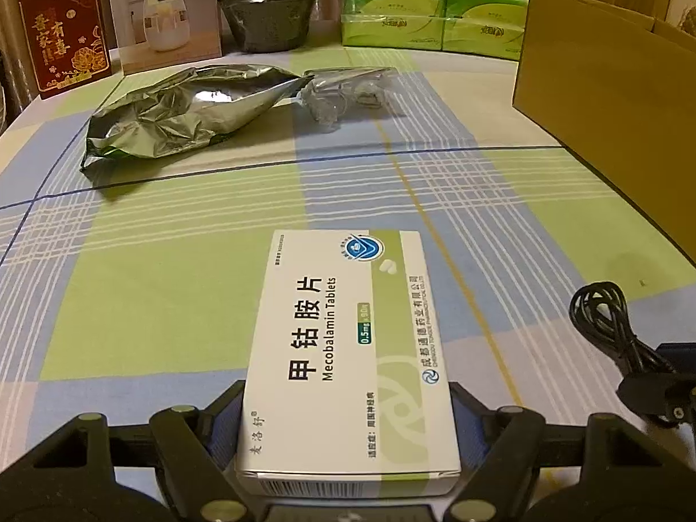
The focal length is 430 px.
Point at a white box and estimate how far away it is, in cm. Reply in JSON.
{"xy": [346, 398], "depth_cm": 13.4}
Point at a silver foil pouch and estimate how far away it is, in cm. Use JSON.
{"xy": [197, 106], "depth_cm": 28.0}
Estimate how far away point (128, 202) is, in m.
0.26
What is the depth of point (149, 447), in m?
0.09
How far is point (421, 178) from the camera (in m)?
0.28
